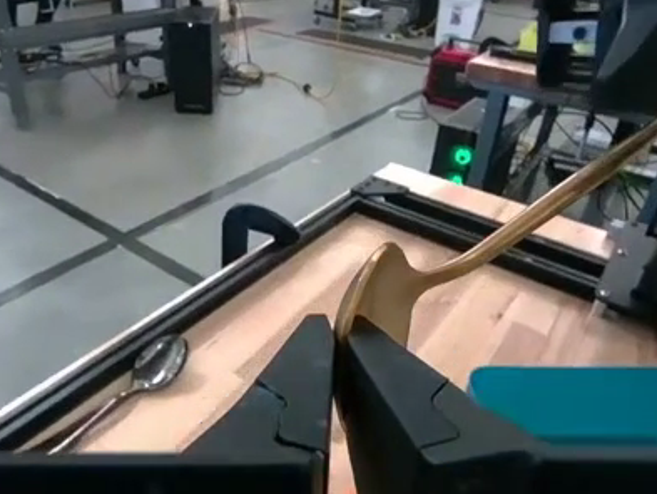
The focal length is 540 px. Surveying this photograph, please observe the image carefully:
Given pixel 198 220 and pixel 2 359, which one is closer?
pixel 2 359

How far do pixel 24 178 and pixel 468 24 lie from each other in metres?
3.788

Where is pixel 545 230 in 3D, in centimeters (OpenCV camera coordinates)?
(27.9, -2.2, 72.3)

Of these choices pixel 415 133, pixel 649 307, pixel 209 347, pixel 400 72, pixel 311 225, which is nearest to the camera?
pixel 209 347

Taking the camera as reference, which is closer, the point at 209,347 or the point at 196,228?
the point at 209,347

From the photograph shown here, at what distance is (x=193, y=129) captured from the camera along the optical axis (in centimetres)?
331.8

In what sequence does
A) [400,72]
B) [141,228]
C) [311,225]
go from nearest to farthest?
[311,225], [141,228], [400,72]

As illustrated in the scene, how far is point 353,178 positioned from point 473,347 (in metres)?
2.406

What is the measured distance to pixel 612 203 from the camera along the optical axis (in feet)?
7.966

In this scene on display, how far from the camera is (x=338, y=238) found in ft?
2.221

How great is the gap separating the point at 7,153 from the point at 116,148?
1.890 ft

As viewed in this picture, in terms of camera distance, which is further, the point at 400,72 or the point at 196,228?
the point at 400,72

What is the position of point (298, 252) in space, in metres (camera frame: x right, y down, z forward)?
(-0.037, 0.006, 0.643)

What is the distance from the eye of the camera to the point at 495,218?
73.5 cm

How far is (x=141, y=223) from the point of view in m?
2.344

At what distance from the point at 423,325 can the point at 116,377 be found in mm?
296

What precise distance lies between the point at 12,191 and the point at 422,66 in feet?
11.887

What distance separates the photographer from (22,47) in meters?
3.037

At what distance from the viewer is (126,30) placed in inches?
136.43

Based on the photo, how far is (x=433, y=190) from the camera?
802mm

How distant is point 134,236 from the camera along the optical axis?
7.369ft

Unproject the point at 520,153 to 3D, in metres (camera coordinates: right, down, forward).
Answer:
(0.864, -0.425, 2.522)

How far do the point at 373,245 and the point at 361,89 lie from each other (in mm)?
3726
